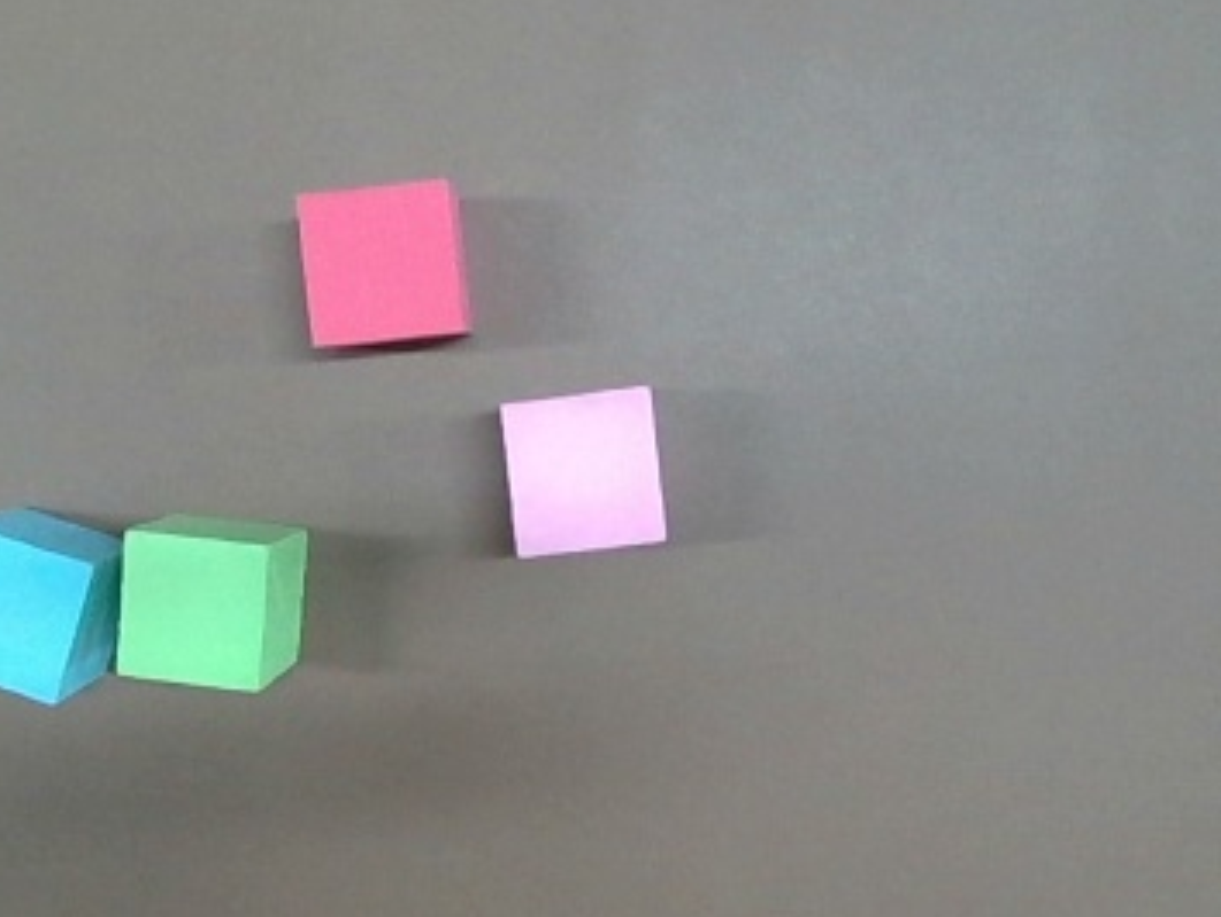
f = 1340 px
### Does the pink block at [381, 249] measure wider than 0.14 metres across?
no

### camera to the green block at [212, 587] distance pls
about 0.529 metres

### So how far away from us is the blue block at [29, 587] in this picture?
about 0.533 metres

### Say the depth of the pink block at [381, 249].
about 0.522 metres

